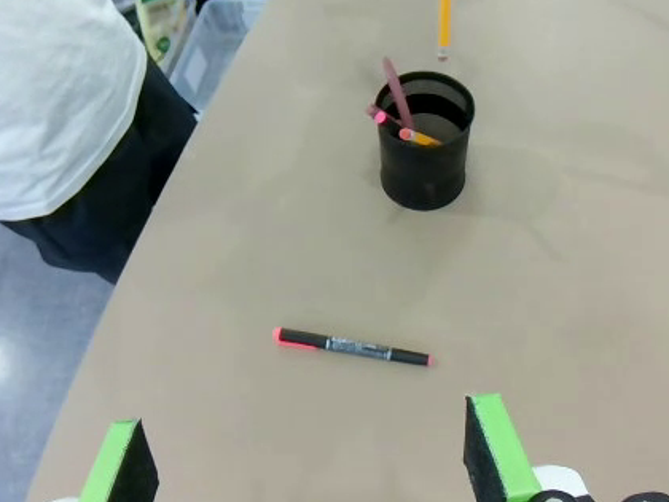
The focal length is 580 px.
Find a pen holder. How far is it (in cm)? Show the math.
Location: (422, 177)
Endpoints: (414, 209), (432, 72)
Size in the image = √((432 − 414)² + (209 − 72)²) = 138 px
True size ≈ 12.6 cm
Distance from the camera = focal length × true size / size in the image = 580 × 12.6 / 138 = 53.0 cm
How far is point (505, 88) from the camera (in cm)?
57.7
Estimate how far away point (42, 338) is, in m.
1.644
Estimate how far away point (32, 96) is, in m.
0.648
